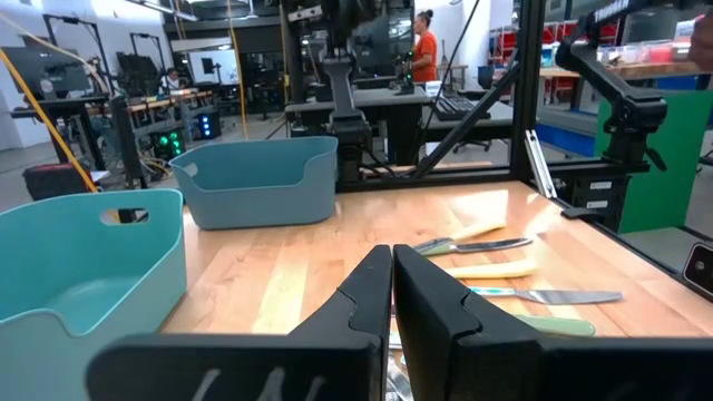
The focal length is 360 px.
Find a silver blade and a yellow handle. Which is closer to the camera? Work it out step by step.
Silver blade: at (550, 296), depth ≈ 39.6 cm
Yellow handle: at (514, 269), depth ≈ 44.5 cm
Comparison: 39.6 < 44.5
Answer: silver blade
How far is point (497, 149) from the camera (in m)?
0.957
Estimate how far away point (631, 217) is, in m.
2.214
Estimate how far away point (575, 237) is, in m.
0.523
